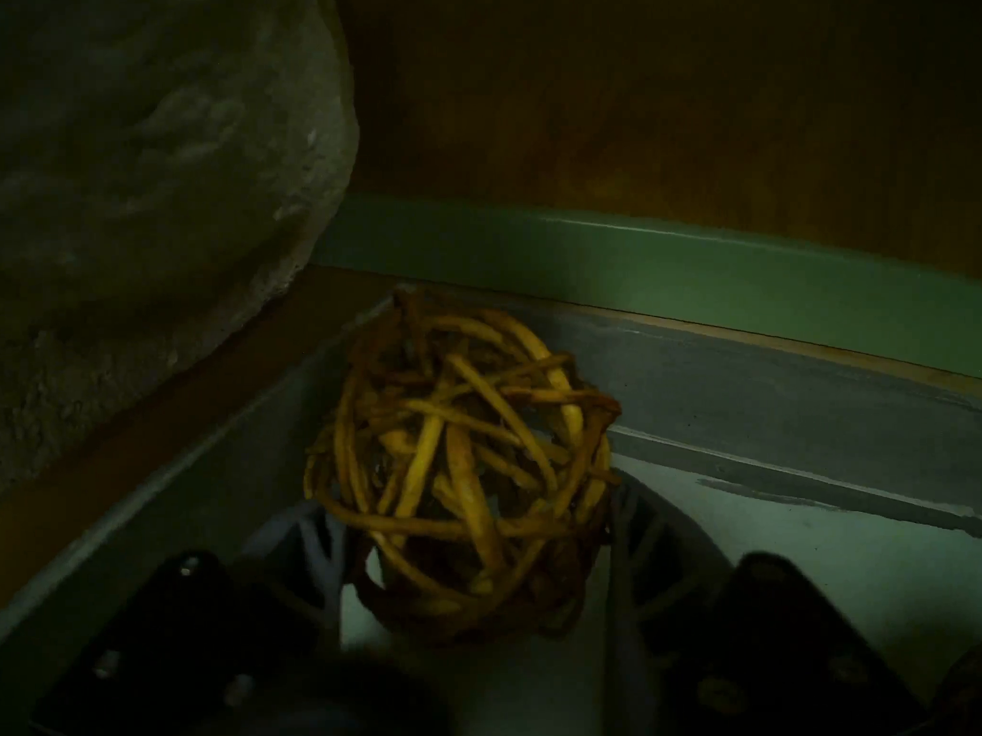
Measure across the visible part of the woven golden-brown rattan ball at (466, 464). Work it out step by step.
True span ~ 7.4 cm
Edges: (410, 634), (515, 319)
Span in pixels = sqrt((515 - 410)**2 + (634 - 319)**2) = 332 px
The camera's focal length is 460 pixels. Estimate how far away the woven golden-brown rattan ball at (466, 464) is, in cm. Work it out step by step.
Depth = focal length * true span / span in pixels = 460 * 7.4 / 332 = 10.3 cm
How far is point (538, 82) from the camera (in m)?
0.24
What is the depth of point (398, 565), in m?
0.09
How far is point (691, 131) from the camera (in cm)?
22.8
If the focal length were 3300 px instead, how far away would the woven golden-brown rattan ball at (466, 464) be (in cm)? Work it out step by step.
Depth = focal length * true span / span in pixels = 3300 * 7.4 / 332 = 73.6 cm
